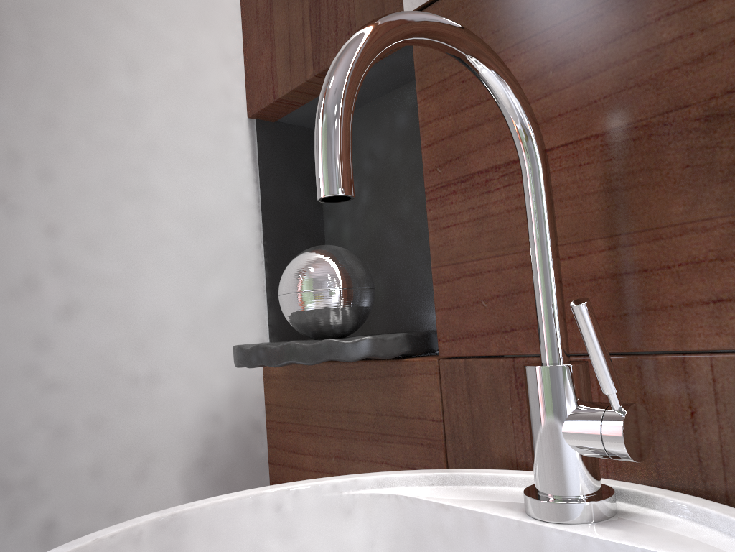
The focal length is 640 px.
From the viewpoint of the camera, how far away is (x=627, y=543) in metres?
0.35

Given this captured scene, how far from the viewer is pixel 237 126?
83cm

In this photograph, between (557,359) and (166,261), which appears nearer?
(557,359)

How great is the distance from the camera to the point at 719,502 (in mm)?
386

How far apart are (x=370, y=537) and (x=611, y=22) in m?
0.42

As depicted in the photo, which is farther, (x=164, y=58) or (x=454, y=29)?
(x=164, y=58)

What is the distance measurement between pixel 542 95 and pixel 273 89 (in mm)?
403

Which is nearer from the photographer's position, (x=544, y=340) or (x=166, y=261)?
(x=544, y=340)

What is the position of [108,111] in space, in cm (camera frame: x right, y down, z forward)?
(-29, -19, 72)

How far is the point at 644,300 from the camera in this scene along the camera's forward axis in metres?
0.42

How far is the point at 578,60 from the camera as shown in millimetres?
460

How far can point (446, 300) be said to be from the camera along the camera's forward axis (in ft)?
1.84

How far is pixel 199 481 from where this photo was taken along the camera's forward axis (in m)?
0.74

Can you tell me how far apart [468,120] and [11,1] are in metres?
0.51

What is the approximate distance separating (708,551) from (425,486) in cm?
22

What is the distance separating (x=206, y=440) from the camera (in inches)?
29.6

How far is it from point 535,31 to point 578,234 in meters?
0.16

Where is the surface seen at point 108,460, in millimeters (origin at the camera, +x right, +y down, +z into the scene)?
(-277, 197, 681)

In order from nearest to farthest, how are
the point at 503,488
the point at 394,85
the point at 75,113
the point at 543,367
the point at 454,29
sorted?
the point at 454,29
the point at 543,367
the point at 503,488
the point at 75,113
the point at 394,85

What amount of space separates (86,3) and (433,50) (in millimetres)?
420

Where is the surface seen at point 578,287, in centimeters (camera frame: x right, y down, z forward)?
(15, 1, 46)

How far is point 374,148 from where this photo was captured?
2.68 feet

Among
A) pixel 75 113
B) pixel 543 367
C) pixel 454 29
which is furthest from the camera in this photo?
pixel 75 113
